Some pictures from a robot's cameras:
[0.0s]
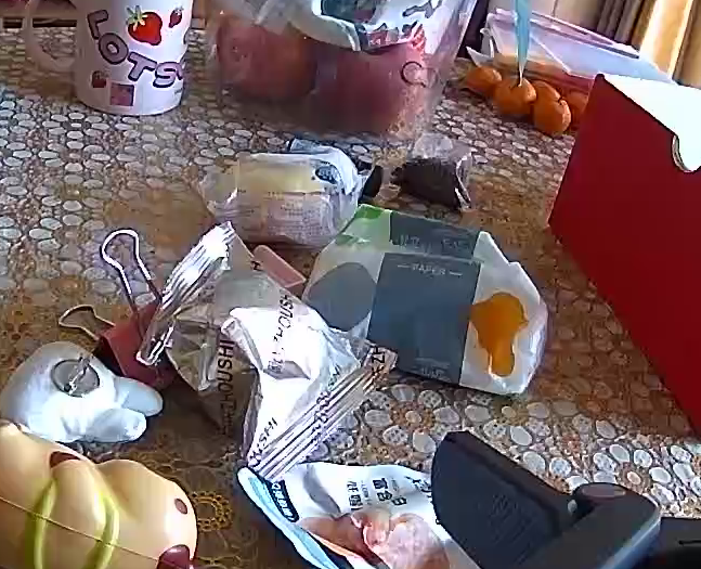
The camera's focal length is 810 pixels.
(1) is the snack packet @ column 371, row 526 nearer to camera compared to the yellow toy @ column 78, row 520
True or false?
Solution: False
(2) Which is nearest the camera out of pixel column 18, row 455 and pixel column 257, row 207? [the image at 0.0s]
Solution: pixel column 18, row 455
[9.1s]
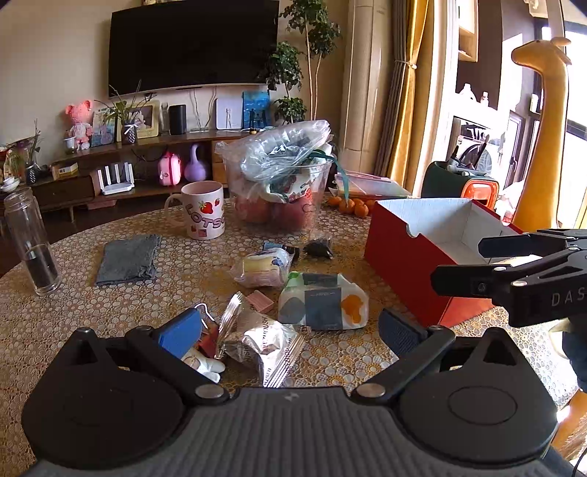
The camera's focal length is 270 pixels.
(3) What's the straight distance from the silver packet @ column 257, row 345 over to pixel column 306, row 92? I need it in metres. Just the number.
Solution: 1.864
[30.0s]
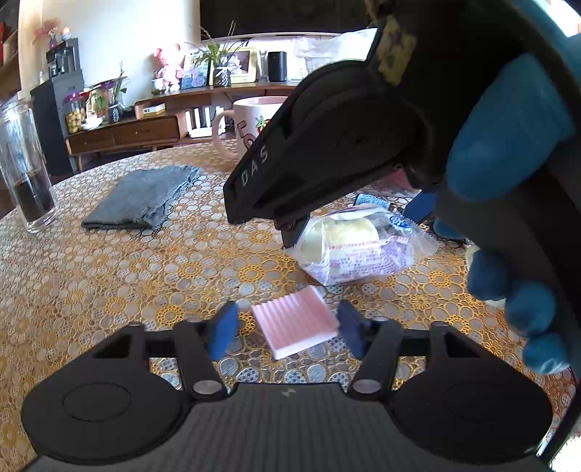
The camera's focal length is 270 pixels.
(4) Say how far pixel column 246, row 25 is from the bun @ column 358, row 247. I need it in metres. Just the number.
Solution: 1.837
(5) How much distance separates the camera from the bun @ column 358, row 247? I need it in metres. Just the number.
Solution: 0.155
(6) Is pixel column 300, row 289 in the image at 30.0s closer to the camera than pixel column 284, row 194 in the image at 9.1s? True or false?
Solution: True
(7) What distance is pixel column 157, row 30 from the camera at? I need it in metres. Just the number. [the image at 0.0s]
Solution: 0.513
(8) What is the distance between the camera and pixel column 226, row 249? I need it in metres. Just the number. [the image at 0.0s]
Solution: 0.362
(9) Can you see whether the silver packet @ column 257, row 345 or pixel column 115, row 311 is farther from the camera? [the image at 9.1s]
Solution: pixel column 115, row 311
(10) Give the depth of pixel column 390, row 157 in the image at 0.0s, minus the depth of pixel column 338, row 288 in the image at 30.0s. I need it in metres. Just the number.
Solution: 0.386
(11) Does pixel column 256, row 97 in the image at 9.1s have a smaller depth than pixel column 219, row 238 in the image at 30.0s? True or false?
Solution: False
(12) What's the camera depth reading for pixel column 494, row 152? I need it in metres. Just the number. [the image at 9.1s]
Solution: 1.765
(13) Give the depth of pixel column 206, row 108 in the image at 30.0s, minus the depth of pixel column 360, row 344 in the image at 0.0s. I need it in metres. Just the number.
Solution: 1.229
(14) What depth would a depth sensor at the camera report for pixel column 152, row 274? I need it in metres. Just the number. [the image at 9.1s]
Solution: 0.395
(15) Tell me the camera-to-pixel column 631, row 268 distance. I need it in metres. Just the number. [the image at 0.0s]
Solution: 0.450
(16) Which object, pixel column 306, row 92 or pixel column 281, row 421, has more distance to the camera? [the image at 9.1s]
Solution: pixel column 306, row 92
